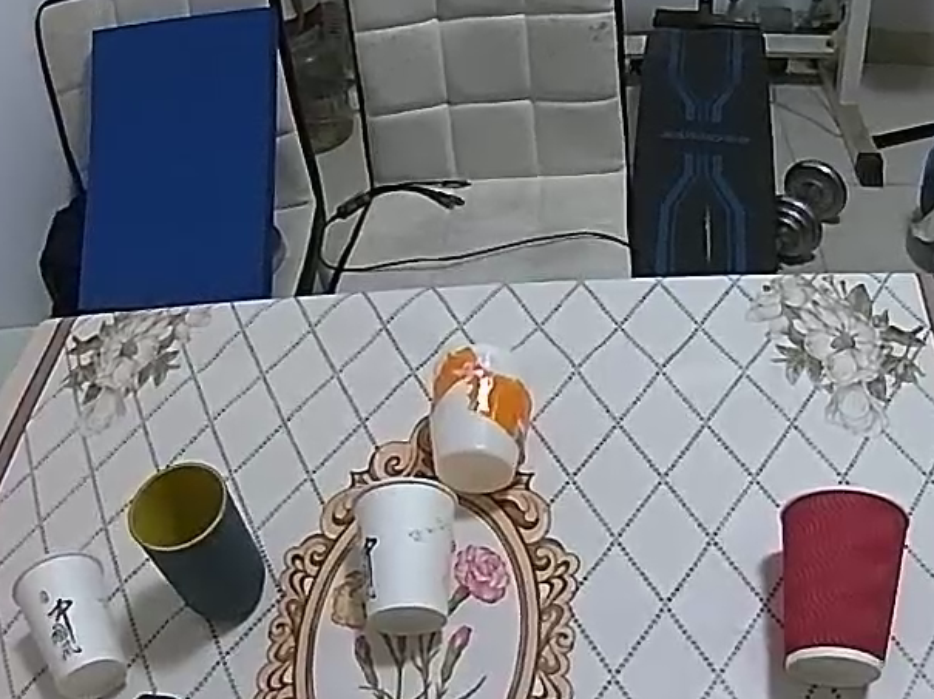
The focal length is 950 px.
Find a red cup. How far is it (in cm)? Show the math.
Pixel: (839, 536)
Edges: (844, 488), (844, 685)
Apparent size = 685 - 488 = 197 px
True size: about 12.1 cm
Depth = focal length * true size / apparent size = 950 * 12.1 / 197 = 58.4 cm
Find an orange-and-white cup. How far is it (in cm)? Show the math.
Pixel: (477, 395)
Edges: (474, 495), (487, 344)
Apparent size = sqrt((487 - 474)^2 + (495 - 344)^2) = 152 px
True size: about 10.7 cm
Depth = focal length * true size / apparent size = 950 * 10.7 / 152 = 66.9 cm
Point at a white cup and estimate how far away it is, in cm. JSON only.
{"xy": [67, 597], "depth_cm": 55.8}
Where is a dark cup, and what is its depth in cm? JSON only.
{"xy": [187, 522], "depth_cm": 58.4}
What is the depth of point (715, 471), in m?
0.685
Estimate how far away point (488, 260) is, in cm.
128.4
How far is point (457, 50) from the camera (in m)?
1.267
